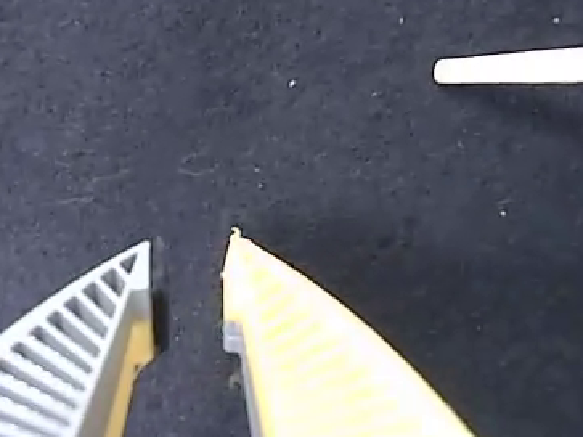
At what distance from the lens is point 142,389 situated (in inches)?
5.56

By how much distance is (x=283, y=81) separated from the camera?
139mm

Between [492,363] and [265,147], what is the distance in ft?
0.180

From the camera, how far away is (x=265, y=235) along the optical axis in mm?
139

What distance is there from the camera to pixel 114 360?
0.103m

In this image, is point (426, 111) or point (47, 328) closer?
point (47, 328)

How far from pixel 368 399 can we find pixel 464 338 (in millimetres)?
48

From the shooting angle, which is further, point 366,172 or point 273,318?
point 366,172

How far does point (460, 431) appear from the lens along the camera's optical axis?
8.8cm

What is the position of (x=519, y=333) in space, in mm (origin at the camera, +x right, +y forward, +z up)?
(39, 135, -19)

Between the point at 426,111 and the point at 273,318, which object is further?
the point at 426,111

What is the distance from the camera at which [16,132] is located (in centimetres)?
14.3

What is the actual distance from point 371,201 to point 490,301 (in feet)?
0.086

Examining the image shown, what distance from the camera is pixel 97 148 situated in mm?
142

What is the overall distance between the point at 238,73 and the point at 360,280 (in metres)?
0.045

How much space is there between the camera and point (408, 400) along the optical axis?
92 mm

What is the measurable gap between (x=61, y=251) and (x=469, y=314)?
0.077 m

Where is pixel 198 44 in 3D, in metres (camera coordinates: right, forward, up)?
(-0.018, 0.140, 0.034)

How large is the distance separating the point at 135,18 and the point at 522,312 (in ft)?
0.295

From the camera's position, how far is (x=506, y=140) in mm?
135

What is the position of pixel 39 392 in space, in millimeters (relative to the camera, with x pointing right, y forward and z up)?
(-31, 91, -22)
